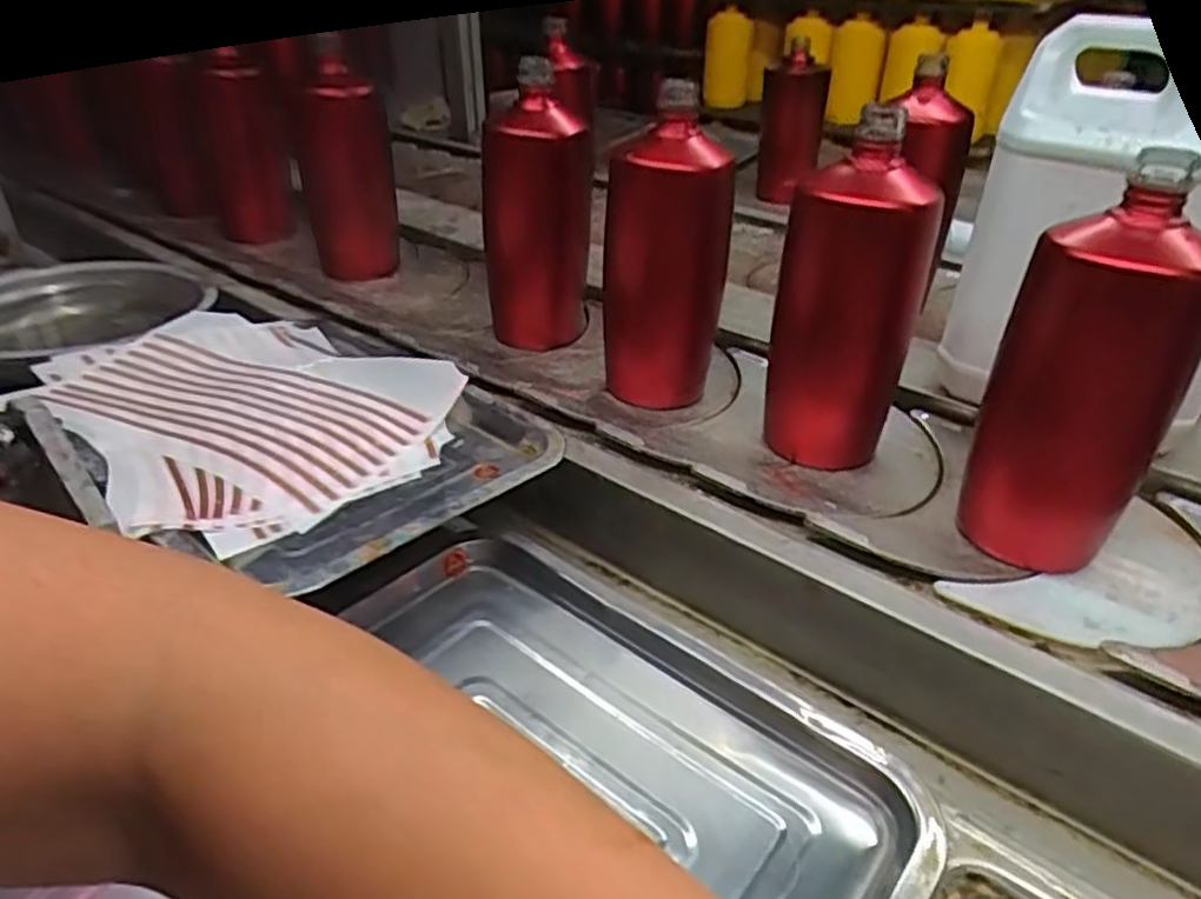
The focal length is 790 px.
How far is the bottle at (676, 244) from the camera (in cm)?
54.2
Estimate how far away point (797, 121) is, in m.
1.047
